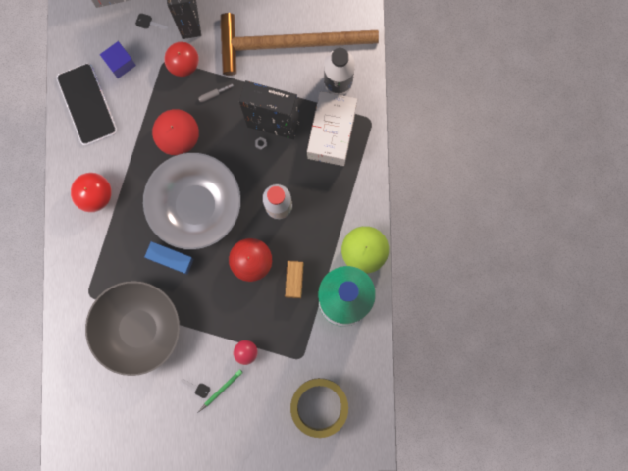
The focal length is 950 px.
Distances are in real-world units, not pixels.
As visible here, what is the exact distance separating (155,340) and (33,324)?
1.073 meters

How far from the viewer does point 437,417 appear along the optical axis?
102.22 inches

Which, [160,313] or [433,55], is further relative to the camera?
[433,55]

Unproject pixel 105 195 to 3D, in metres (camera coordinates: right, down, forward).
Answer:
(-0.367, -0.070, 1.671)

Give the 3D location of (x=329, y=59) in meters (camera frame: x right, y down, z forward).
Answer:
(0.026, -0.301, 1.623)

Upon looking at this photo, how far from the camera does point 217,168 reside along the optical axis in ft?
5.549

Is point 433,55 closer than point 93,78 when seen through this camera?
No

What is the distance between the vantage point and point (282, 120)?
1.602m

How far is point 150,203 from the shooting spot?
168.3cm

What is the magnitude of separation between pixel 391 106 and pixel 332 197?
1.045 metres

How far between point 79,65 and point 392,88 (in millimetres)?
1163

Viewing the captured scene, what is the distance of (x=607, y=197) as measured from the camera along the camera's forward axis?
2666mm

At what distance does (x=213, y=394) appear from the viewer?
1671 mm

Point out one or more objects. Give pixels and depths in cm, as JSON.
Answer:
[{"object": "phone", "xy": [86, 104], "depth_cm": 173.4}, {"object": "bowl", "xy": [131, 328], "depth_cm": 168.8}]

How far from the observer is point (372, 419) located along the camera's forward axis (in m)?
1.671

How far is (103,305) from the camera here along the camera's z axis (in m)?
1.667

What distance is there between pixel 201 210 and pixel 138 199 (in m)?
0.116
